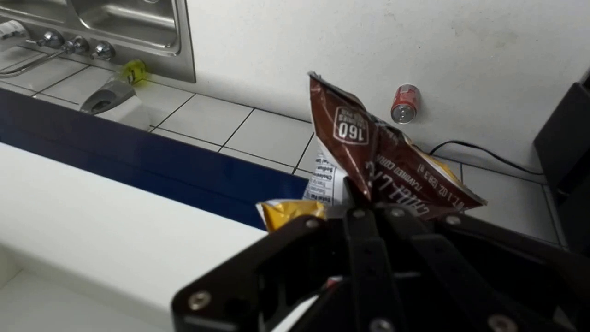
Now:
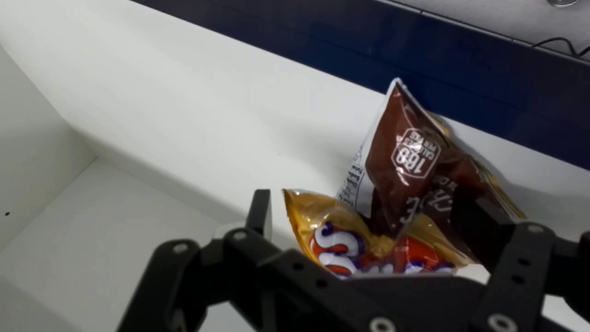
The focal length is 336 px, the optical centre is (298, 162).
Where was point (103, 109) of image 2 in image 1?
[32, 228]
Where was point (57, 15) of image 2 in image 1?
[4, 167]
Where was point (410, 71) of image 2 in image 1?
[227, 197]
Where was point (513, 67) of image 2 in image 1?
[287, 189]
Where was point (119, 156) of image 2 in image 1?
[44, 267]
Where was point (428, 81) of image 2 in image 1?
[236, 202]
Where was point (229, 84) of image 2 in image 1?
[124, 208]
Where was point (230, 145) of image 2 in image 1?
[132, 249]
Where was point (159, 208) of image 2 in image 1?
[79, 312]
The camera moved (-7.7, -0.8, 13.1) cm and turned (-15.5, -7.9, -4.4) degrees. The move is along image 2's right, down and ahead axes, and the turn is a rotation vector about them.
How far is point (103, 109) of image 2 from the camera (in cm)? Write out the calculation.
Match in image 1: (32, 228)
Lens distortion: small
Without the rotation = (32, 228) rotated by (15.5, 7.9, 4.4) degrees = (102, 117)
Disparity in y = 117 - 109 = 8 px, too small to triangulate
Depth by eye ≈ 35.0 cm
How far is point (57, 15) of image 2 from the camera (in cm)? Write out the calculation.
Match in image 1: (4, 167)
Lens distortion: small
Without the rotation = (4, 167) rotated by (15.5, 7.9, 4.4) degrees = (72, 59)
Disparity in y = 59 - 15 = 44 px
Pixels from centre = 59 - 162 = -103 px
Depth = (focal length × move down - pixels from centre × move ahead) / disparity = (336 × (-0.8) - (-103) × 13.1) / 44 = (-268.8 - (-1349.3)) / 44 = 1080.5 / 44 = 24.6 cm
